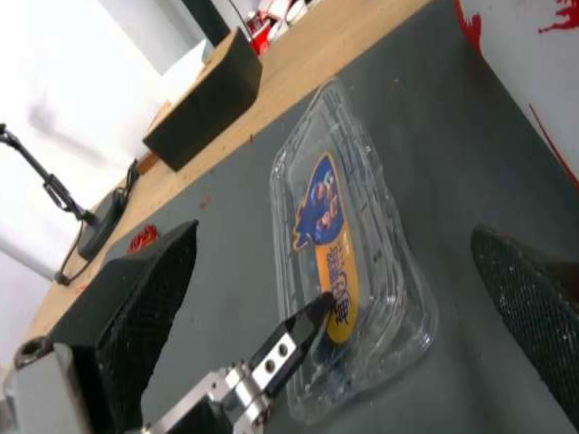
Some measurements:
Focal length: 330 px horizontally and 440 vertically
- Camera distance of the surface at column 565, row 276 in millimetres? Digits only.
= 81
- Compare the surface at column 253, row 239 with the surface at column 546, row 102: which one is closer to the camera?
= surface at column 546, row 102
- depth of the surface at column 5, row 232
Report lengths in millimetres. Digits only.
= 1117
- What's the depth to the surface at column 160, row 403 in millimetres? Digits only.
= 360
